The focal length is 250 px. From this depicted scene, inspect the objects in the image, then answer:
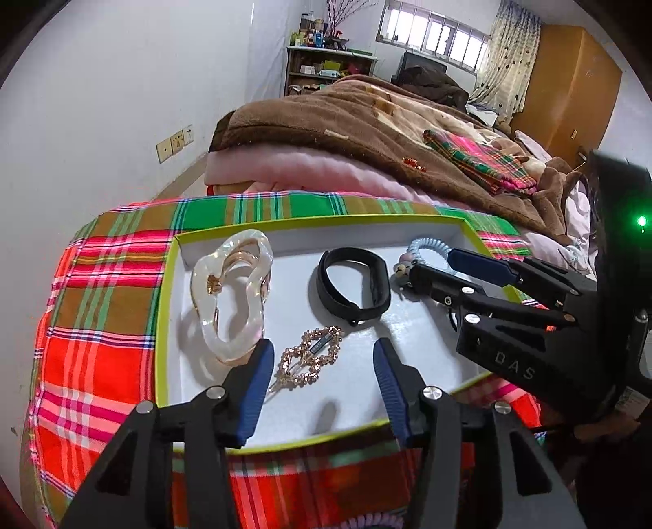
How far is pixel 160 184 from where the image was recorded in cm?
87.1

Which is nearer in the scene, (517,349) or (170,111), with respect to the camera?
(517,349)

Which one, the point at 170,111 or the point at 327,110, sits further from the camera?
the point at 170,111

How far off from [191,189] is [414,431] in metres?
1.319

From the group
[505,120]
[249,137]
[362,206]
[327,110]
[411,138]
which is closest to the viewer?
[362,206]

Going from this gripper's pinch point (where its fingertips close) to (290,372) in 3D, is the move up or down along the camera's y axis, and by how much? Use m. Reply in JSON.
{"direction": "down", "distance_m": 0.024}

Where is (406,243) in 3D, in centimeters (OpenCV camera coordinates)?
(8.3, -3.6, 23.7)

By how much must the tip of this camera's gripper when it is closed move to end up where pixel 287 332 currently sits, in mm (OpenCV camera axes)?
(-23, 1, 37)

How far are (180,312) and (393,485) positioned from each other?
0.616ft

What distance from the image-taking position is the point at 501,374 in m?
0.082

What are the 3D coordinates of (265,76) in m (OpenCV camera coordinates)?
(-0.405, -1.457, 1.322)

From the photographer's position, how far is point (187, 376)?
0.137 metres

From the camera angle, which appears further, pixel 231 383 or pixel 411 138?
pixel 411 138

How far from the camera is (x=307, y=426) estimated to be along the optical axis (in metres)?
0.131

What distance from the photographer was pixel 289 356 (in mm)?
155

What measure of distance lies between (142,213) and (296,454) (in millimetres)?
271

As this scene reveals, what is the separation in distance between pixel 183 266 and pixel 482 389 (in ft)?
0.858

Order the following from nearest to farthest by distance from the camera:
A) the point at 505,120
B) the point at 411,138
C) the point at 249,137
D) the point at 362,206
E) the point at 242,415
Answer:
the point at 242,415 < the point at 362,206 < the point at 249,137 < the point at 411,138 < the point at 505,120

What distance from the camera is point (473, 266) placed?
0.167 m

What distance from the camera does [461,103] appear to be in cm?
154.1

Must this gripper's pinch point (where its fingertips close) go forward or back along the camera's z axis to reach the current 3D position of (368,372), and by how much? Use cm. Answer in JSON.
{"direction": "forward", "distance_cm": 2.7}

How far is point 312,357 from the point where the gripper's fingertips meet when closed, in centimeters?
3.1

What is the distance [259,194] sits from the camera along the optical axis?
9.97 inches

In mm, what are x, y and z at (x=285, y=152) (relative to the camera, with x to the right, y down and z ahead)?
(-58, -200, 355)

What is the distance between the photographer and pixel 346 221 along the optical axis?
0.673 ft

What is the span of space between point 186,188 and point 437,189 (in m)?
1.149

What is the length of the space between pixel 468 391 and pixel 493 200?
44.6 centimetres
